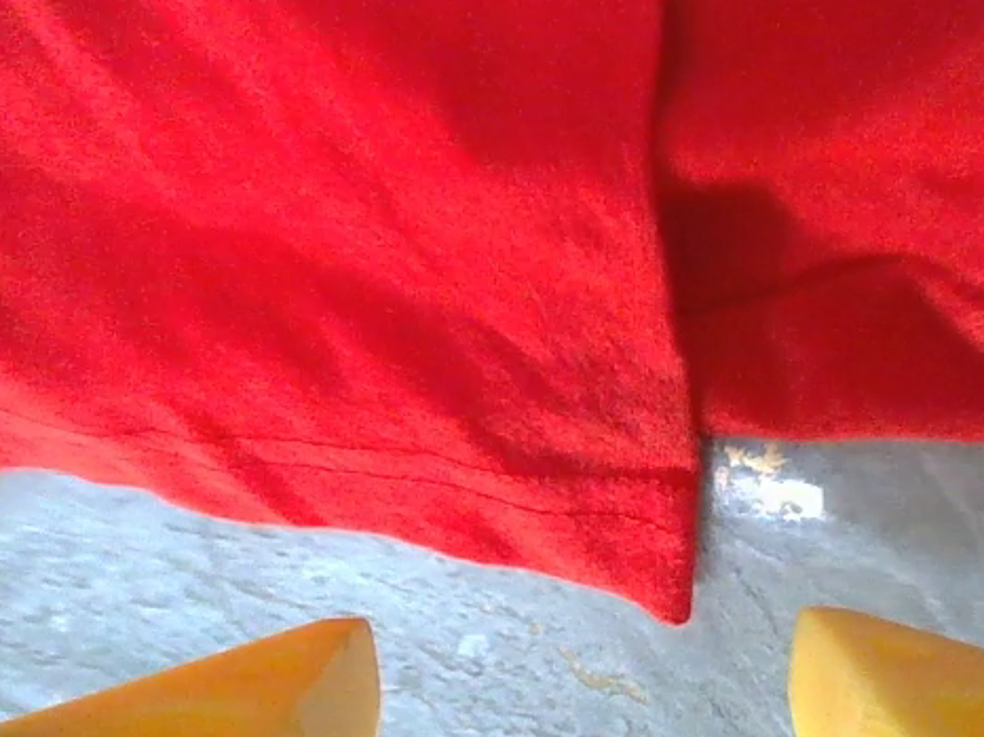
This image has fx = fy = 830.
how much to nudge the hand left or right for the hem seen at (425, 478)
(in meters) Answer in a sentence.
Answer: The TCP must translate sideways to align with the hem seen at (425, 478), by 0.024 meters to the left.
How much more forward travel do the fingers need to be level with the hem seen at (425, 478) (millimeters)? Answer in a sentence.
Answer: Only counting the approach direction, the hem seen at (425, 478) is forward of the fingertip plane by 35 millimeters.
